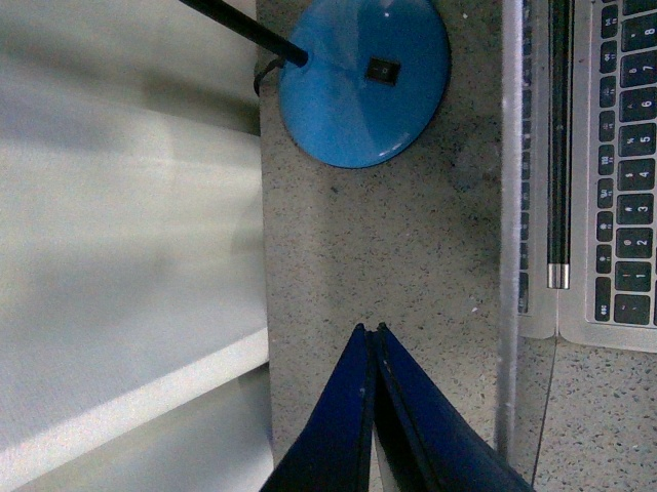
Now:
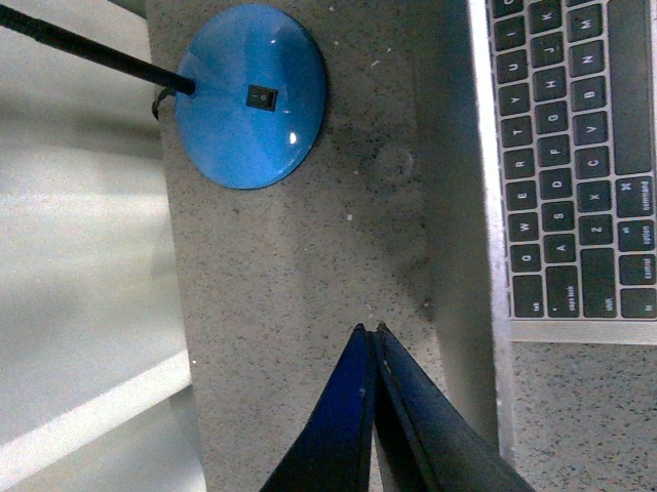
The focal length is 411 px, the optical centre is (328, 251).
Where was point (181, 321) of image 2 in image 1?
[264, 298]
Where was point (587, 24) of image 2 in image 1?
out of view
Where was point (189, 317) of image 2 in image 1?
[273, 295]
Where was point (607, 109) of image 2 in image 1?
out of view
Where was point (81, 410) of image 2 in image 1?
[175, 376]
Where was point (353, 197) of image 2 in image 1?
[468, 182]
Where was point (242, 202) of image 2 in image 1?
[342, 181]
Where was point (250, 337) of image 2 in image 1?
[337, 321]
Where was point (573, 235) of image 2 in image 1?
out of view
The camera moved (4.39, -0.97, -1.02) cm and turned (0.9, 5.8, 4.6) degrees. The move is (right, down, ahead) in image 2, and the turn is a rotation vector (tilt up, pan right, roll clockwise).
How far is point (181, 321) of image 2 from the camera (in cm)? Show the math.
In image 1: (264, 298)
Lens distortion: small
Without the rotation = (264, 298) rotated by (-0.9, -5.8, -4.6) degrees = (225, 312)
Parallax in x = 225 - 181 = 44 px
Pixels from centre = 225 - 328 = -103 px
Depth = (focal length · move right - pixels from centre · move ahead) / parallax = (411 · 4.39 - (-103) · (-1.02)) / 44 = (1804.29 - 105.06) / 44 = 1699.23 / 44 = 38.6 cm
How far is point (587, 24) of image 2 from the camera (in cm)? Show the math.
In image 1: out of view, so can't triangulate
Depth ≈ 21.9 cm
